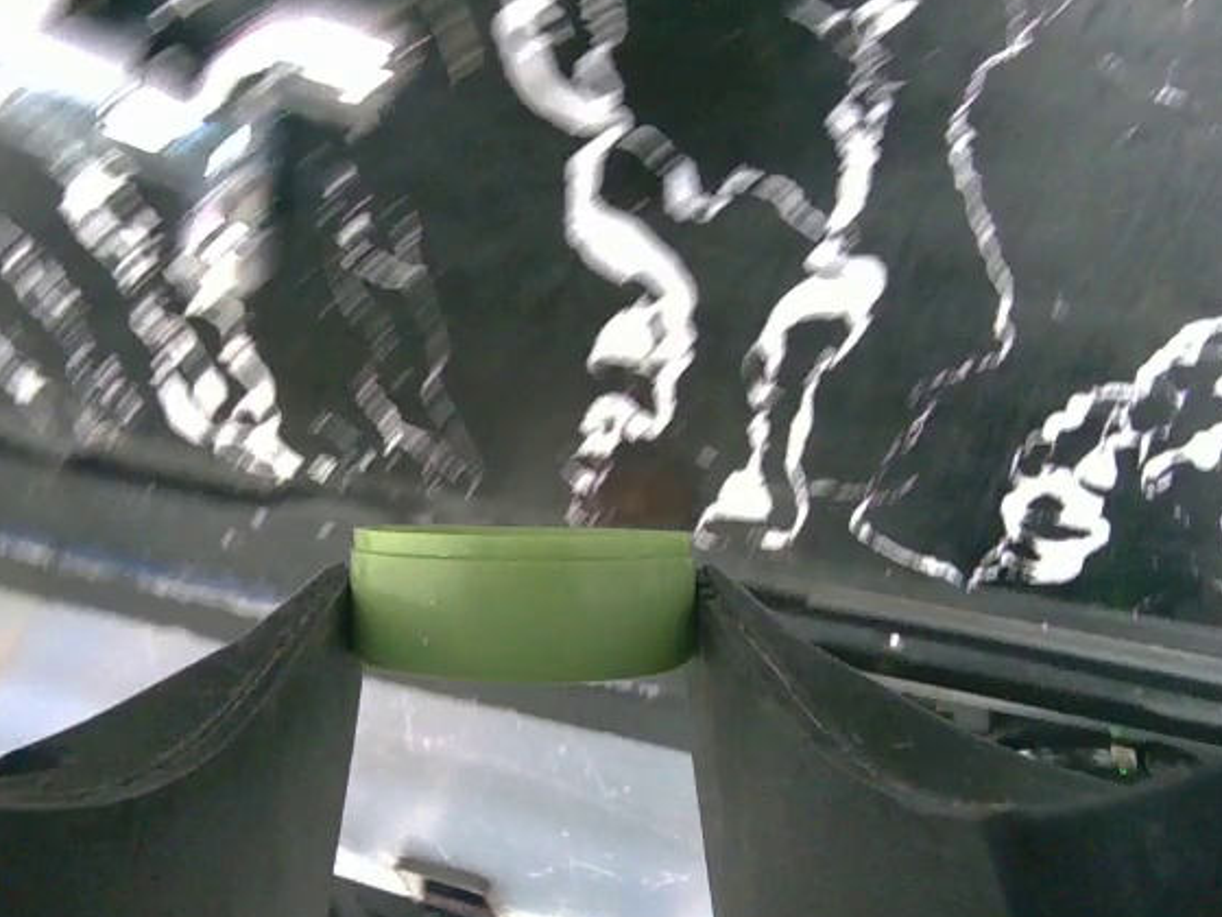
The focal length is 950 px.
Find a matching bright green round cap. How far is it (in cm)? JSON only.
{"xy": [524, 605], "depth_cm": 11.5}
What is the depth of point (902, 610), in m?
0.283
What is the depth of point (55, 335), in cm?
29.3
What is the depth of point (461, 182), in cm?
20.3
